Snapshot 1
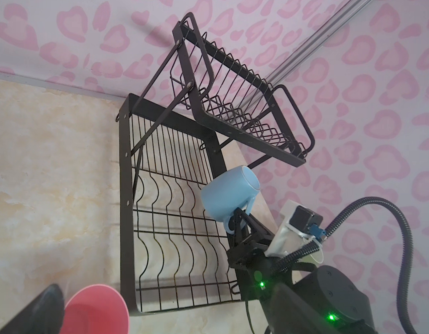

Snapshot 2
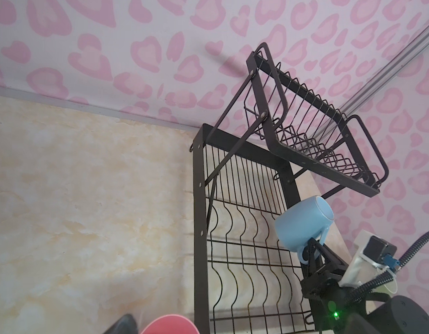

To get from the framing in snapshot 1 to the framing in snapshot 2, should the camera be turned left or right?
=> Left.
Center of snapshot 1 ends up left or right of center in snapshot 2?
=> Right.
